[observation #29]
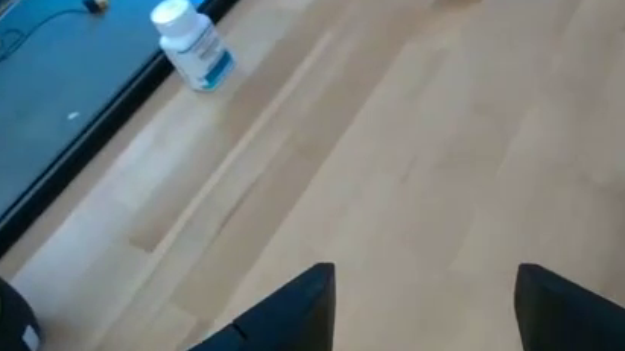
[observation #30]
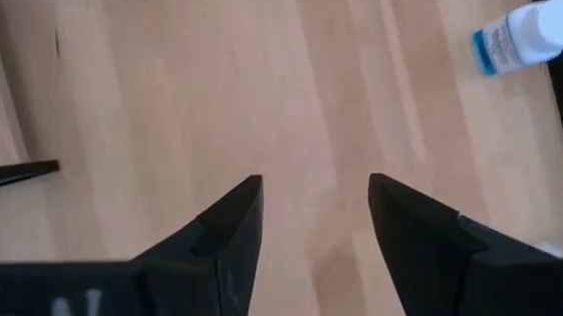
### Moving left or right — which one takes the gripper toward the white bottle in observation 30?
right

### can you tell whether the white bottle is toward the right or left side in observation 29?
left

